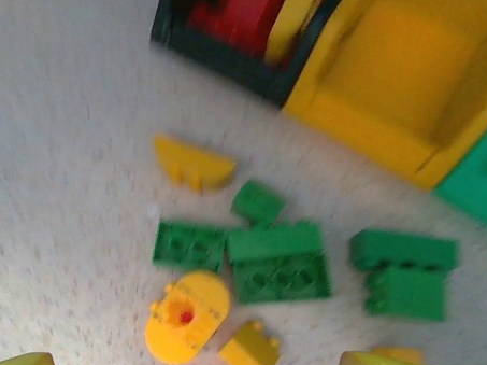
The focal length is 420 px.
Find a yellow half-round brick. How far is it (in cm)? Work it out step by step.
Position in the image: (195, 164)
Endpoints: (156, 154), (230, 180)
Span in the image = √((230 − 156)² + (180 − 154)²) = 78 px
Physical span ≈ 5.7 cm
Depth = focal length × physical span / span in the image = 420 × 5.7 / 78 = 30.7 cm
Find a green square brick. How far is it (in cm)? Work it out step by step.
Position in the image: (189, 244)
Endpoints: (155, 239), (225, 252)
Span in the image = √((225 − 155)² + (252 − 239)²) = 71 px
Physical span ≈ 4.9 cm
Depth = focal length × physical span / span in the image = 420 × 4.9 / 71 = 29.0 cm
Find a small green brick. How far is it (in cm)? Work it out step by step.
Position in the image: (257, 201)
Endpoints: (238, 191), (276, 219)
Span in the image = √((276 − 238)² + (219 − 191)²) = 47 px
Physical span ≈ 3.3 cm
Depth = focal length × physical span / span in the image = 420 × 3.3 / 47 = 29.5 cm
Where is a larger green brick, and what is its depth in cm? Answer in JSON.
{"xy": [277, 263], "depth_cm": 29.0}
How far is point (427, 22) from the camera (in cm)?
36.8
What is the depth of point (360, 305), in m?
0.300
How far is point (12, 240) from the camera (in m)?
0.318
